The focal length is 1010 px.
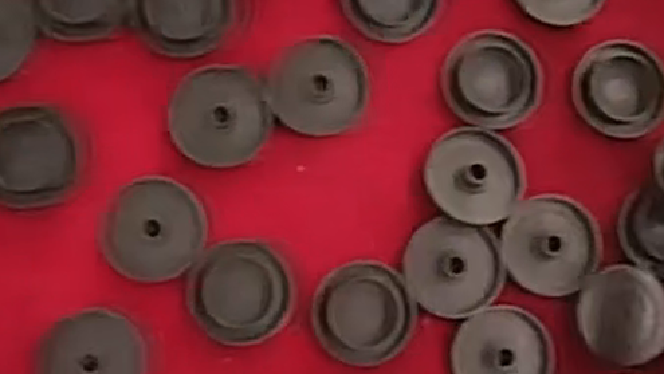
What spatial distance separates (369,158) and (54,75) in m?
0.11

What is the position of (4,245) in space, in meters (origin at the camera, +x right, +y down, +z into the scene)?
(-0.103, 0.019, 0.319)

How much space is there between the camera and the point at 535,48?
0.35m

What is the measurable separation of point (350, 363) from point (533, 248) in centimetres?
7.2

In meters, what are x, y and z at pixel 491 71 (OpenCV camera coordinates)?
(0.054, -0.039, 0.343)

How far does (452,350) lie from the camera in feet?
1.10

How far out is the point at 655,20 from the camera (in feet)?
1.16

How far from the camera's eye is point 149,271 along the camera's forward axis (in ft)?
1.07

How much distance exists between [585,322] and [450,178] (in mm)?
65

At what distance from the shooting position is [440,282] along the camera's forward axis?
1.098ft

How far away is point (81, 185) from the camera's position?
32.4 centimetres

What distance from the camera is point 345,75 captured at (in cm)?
33.9

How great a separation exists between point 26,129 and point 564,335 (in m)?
0.19

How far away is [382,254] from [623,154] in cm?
9.2

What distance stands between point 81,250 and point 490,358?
0.14 m

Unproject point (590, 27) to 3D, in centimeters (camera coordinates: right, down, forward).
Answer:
(9.0, -5.6, 34.9)

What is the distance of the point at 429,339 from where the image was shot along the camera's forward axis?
1.098 feet

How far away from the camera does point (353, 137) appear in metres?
0.34
